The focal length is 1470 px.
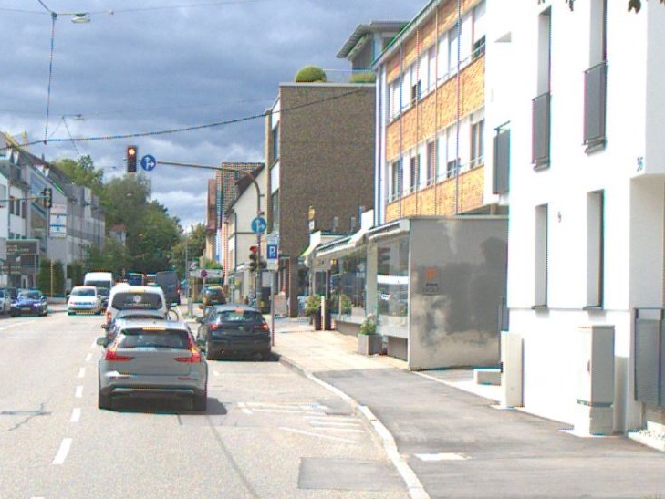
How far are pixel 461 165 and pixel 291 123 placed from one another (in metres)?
30.9

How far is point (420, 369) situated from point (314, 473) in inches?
741

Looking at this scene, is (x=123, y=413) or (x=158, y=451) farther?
(x=123, y=413)

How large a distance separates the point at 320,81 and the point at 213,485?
197ft

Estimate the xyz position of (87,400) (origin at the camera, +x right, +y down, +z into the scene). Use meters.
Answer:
(-4.52, 2.64, 26.92)

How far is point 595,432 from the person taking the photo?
19.5 metres

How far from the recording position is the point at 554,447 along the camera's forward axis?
18430 millimetres

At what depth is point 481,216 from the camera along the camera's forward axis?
113 ft

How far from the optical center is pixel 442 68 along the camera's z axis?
150 feet

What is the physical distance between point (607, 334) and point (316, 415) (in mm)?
6643

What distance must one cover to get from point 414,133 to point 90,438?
106 ft

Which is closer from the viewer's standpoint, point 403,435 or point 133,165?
point 403,435

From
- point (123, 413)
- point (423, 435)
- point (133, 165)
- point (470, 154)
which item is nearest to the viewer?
point (423, 435)

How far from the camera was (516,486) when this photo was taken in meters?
14.4

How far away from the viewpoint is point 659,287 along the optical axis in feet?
64.2

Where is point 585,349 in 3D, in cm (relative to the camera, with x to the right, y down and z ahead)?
(335, 128, 1992)

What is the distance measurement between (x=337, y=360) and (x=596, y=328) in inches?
750

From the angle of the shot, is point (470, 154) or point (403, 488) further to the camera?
point (470, 154)

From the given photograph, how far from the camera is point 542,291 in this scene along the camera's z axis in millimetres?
24257

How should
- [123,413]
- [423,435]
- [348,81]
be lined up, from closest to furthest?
[423,435], [123,413], [348,81]

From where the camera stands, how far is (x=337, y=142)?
239 ft

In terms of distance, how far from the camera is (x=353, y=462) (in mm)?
16909

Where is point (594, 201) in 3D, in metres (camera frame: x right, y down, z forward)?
(3.70, -0.64, 21.45)
